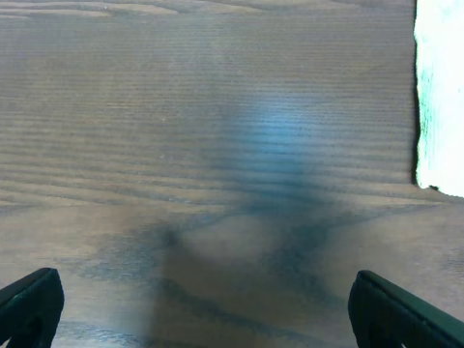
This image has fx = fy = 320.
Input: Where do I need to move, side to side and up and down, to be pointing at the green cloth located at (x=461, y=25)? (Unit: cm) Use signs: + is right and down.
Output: +21.1, -7.0
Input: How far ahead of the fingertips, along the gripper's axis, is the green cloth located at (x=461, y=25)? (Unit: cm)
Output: 21.1
